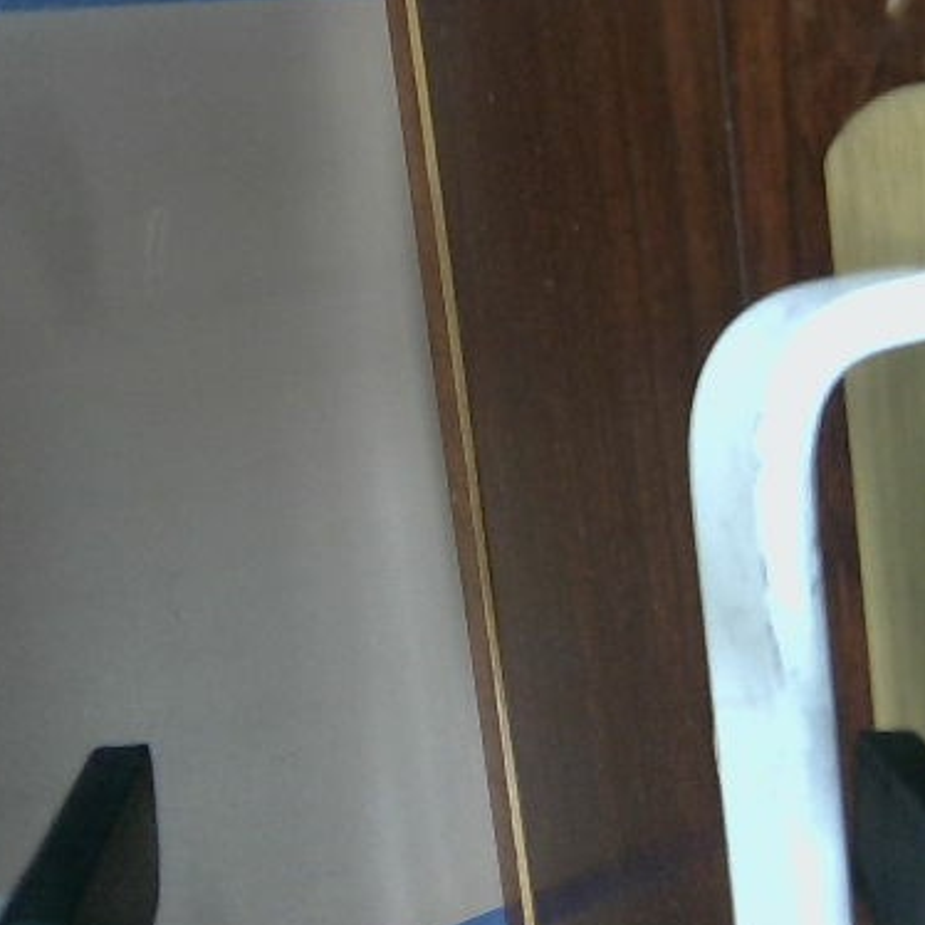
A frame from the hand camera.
the smooth whitish handle at [777, 362] left or right of hand = right
tool-frame up/down offset to the smooth whitish handle at [777, 362] (mm; use signs: + is down) = -61
